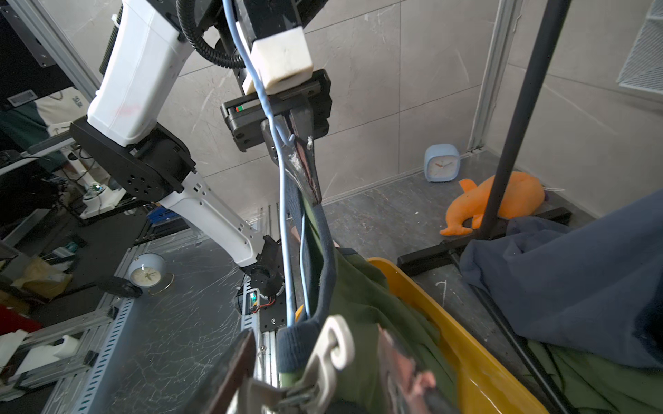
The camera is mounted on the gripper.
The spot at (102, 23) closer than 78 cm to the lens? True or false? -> True
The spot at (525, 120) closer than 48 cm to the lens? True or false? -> True
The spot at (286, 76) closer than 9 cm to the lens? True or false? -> False
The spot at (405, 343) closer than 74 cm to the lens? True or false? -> True
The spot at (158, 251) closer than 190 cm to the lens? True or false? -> True
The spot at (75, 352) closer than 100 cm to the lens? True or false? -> True
